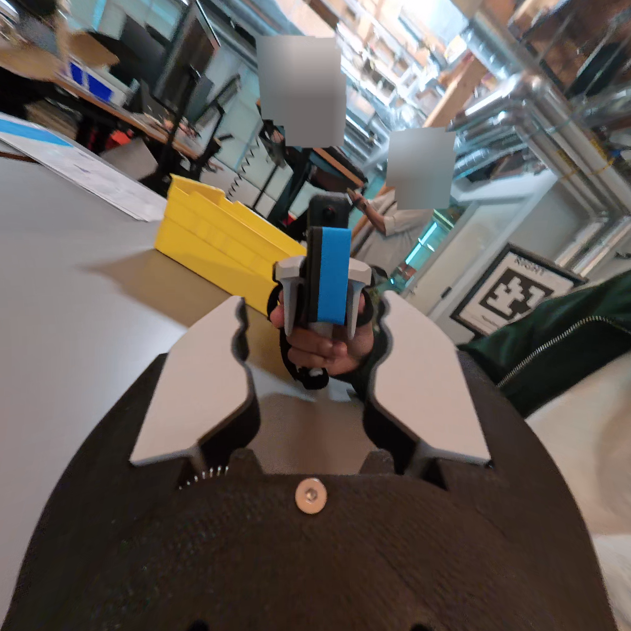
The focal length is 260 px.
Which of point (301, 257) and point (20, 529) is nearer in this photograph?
point (20, 529)

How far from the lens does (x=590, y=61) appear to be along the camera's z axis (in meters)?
2.105

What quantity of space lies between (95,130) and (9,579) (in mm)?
3423

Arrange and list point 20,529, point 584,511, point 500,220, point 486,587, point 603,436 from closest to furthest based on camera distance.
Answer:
point 486,587, point 20,529, point 584,511, point 603,436, point 500,220

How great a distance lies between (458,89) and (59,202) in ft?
10.822

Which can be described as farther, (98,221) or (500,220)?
(500,220)

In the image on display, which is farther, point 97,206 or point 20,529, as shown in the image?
point 97,206

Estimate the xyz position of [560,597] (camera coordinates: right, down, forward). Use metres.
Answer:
(0.038, 0.044, 0.041)

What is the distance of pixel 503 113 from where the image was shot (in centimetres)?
222.7

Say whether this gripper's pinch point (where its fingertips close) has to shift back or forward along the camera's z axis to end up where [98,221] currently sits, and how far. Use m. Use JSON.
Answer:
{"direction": "forward", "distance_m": 0.202}

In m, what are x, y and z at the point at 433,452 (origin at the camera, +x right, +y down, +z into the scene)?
(0.027, 0.032, 0.061)

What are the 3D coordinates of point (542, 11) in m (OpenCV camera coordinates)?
(1.682, -2.254, 1.962)

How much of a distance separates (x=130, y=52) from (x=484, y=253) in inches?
136.80

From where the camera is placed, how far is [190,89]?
1001 millimetres

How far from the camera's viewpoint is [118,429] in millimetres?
66

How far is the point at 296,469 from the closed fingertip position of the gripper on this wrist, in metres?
0.142

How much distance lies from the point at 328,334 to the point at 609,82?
3.495 m

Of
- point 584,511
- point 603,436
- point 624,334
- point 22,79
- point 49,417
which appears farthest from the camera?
point 22,79

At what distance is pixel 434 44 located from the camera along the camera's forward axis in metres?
2.271

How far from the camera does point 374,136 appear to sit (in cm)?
499.6

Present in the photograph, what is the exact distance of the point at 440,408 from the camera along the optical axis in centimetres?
7.1

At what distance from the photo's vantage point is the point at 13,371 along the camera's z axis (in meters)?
0.145

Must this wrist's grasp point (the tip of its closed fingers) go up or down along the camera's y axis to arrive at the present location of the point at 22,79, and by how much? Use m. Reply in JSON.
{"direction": "up", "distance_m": 1.358}

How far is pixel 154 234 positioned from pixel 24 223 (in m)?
0.177

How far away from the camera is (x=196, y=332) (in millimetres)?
99

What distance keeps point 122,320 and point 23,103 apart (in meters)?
2.983

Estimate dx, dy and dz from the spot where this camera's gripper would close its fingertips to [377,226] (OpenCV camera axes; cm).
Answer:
(48.6, -68.8, 192.5)
